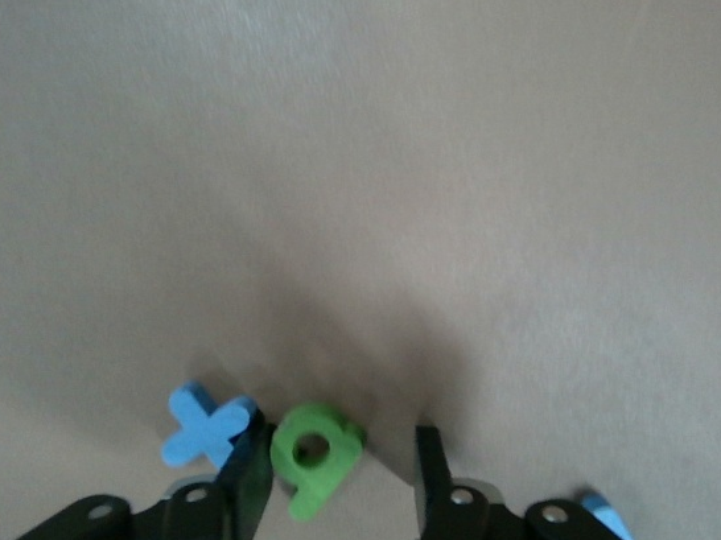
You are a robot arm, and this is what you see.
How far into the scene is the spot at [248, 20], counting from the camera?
5.4 in.
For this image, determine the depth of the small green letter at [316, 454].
6.0 in.
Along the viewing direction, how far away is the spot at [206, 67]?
5.5 in.
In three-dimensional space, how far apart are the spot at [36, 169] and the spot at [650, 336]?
7.2 in.
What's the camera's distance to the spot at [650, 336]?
5.7 in.
